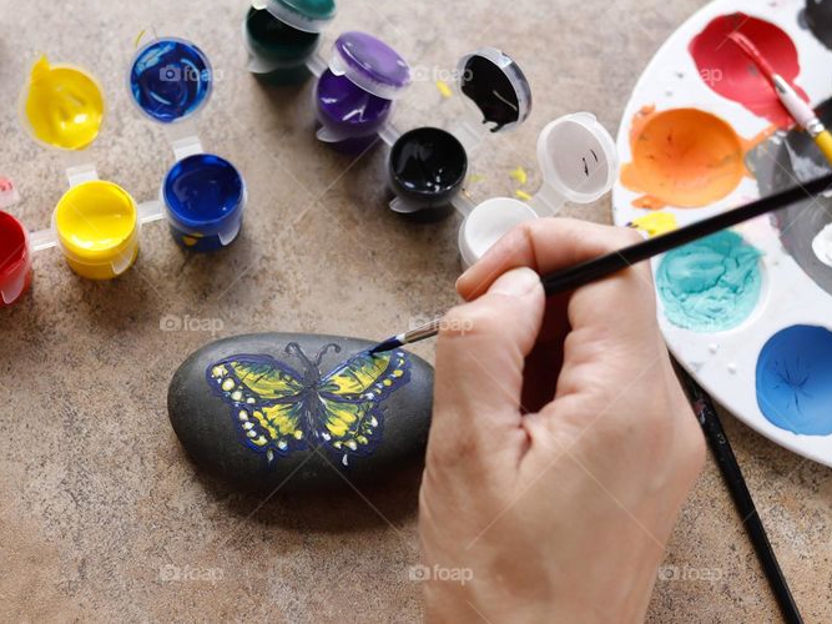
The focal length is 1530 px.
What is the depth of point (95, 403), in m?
0.473
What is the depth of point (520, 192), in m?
0.500
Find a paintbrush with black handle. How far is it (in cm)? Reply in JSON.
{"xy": [709, 225], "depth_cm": 38.5}
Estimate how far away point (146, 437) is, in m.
0.472
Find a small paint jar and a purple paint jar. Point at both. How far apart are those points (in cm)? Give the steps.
Small paint jar: pixel (450, 149), depth ~ 49.1 cm
Purple paint jar: pixel (358, 91), depth ~ 49.3 cm
Difference across the image ~ 3.5 cm
Depth difference = 49.3 - 49.1 = 0.2 cm
Total distance = sqrt(difference across the image**2 + depth difference**2) = sqrt(3.5**2 + 0.2**2) = 3.5 cm
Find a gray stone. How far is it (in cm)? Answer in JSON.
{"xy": [299, 412], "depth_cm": 46.0}
